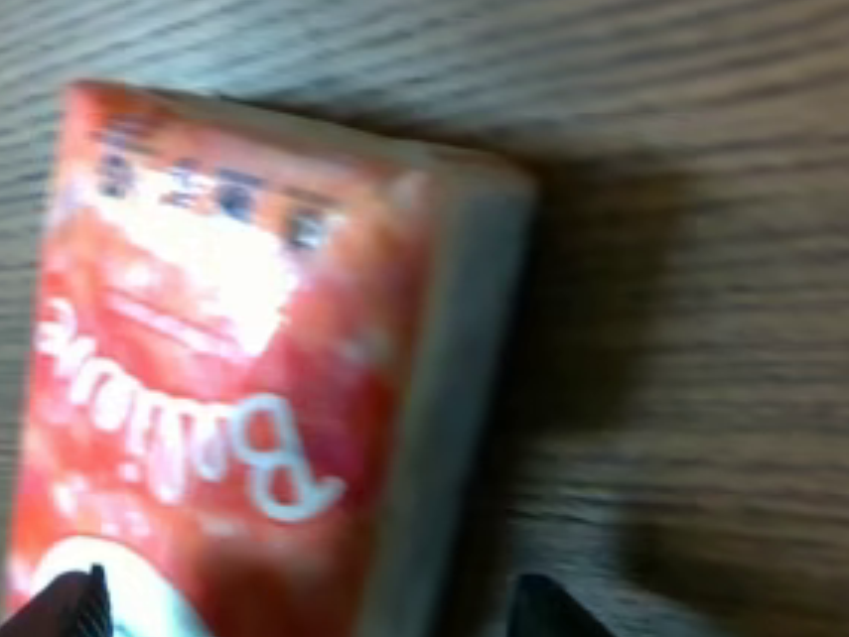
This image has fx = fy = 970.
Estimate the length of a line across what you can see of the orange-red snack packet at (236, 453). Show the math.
Actual size ≈ 5.0 cm
Edge pixels: (29, 410), (458, 500)
Apparent size = √((458 − 29)² + (500 − 410)²) = 438 px
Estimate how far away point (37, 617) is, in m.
0.079
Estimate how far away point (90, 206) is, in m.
0.105
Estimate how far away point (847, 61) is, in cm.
8.7
